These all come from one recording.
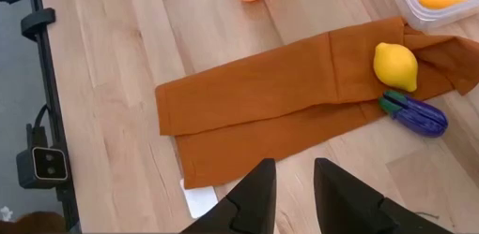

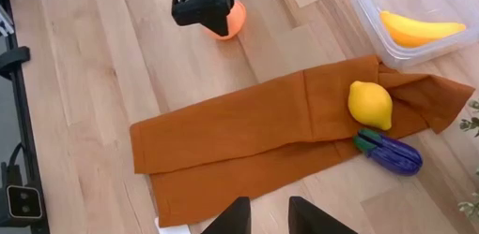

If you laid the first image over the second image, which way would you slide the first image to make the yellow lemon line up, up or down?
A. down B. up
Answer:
A
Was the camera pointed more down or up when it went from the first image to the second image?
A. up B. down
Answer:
A
